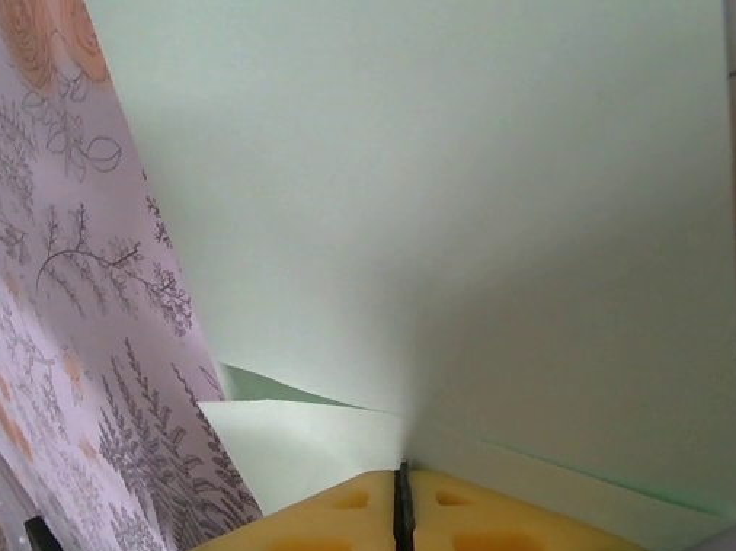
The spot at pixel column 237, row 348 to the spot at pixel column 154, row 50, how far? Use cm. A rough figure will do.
Close to 6 cm.
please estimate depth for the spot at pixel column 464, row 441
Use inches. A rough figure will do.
Around 3 in.
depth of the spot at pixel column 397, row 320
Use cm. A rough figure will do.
Somewhere near 8 cm.
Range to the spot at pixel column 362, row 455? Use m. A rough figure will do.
It's roughly 0.10 m from the lens.
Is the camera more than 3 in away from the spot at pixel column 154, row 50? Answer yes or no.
yes
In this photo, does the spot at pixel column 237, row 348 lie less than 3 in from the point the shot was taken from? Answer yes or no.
no
